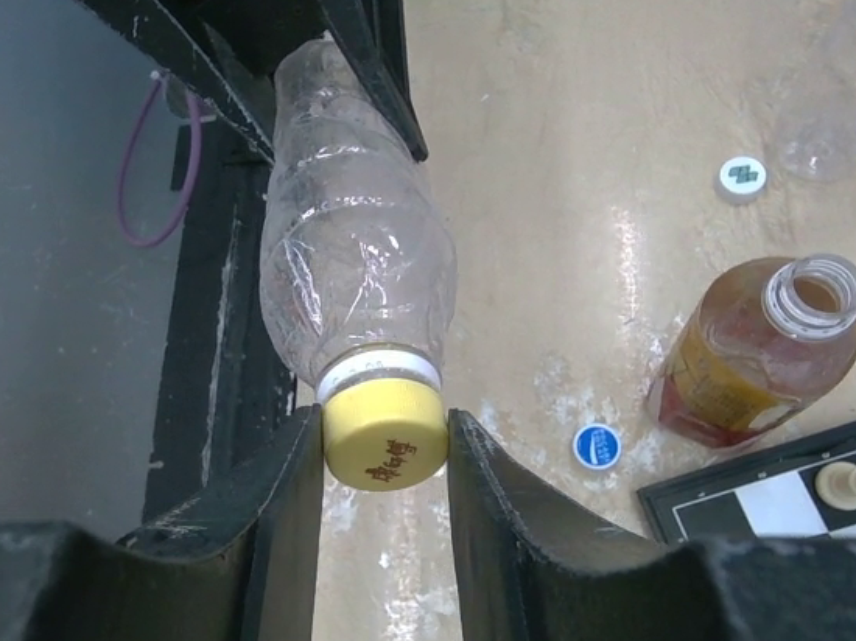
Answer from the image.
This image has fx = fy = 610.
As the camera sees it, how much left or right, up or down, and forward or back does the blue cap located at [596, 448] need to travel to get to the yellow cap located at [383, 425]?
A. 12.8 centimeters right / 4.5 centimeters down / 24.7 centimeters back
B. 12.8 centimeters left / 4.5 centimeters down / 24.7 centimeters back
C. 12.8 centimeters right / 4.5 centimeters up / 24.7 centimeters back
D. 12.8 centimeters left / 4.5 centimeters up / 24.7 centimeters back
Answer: D
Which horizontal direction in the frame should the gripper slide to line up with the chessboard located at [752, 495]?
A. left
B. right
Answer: B
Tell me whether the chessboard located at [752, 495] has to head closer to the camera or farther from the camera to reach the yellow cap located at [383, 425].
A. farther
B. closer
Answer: B
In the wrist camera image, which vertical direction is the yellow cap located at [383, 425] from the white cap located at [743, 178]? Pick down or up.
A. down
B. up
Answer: A
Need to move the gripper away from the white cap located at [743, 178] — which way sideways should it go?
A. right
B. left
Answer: B
